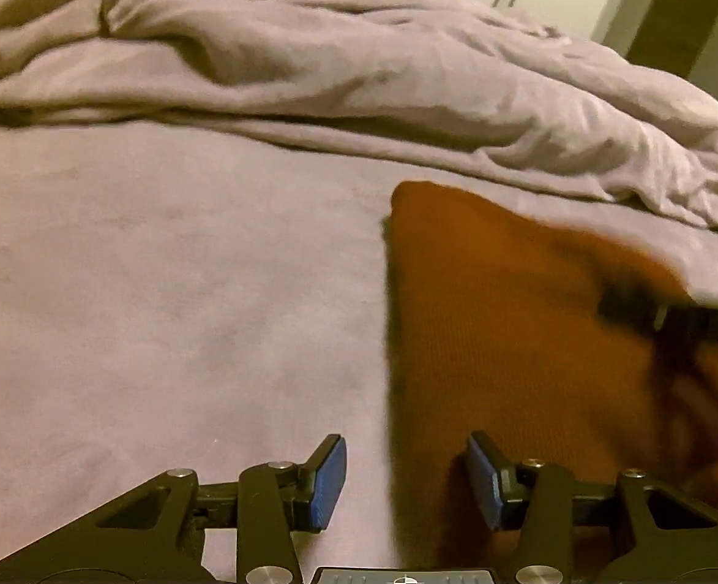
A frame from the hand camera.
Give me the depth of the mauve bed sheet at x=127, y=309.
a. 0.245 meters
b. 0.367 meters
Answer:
a
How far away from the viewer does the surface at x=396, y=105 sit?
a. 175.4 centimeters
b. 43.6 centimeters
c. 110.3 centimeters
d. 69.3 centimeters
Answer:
b
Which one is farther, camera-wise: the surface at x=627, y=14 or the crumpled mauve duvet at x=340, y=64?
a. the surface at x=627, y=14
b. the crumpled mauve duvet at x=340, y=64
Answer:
a
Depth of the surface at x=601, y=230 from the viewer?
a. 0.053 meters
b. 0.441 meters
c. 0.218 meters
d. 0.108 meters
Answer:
b
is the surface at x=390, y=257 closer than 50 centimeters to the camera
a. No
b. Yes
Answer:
b
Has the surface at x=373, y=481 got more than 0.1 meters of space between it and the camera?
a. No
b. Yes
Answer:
b
